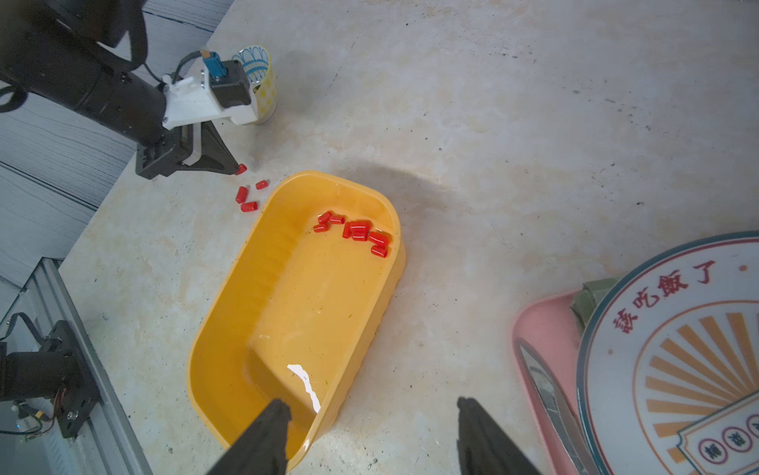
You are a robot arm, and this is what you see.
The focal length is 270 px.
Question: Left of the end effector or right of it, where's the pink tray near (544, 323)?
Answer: right

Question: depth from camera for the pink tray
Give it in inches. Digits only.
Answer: 8.6

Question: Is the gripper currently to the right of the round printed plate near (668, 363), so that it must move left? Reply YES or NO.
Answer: NO.

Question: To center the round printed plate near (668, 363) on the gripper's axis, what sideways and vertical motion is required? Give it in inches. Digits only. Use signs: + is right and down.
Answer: (7.7, 2.1)

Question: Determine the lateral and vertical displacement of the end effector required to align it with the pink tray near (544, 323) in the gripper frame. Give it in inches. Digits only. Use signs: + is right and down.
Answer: (5.5, 2.3)

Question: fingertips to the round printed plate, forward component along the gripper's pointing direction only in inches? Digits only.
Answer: 2.6

